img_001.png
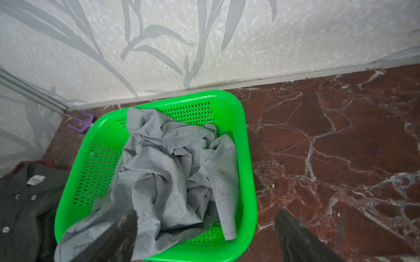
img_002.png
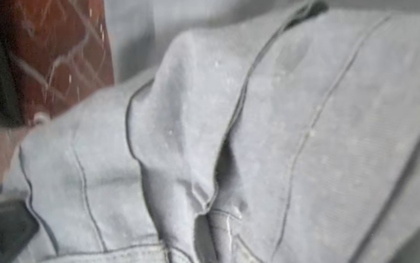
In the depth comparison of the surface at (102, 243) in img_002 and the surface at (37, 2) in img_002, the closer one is the surface at (102, 243) in img_002.
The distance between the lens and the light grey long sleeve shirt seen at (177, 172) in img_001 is 295 millimeters.
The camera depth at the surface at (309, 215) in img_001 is 253 millimeters.
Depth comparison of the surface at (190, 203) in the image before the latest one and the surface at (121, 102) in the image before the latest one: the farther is the surface at (121, 102) in the image before the latest one.
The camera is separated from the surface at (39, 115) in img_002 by 364 millimeters.
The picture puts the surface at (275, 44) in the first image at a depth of 338 millimeters.
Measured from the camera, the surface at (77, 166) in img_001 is 333 millimeters away.
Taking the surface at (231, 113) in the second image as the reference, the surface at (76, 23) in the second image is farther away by 188 millimeters.
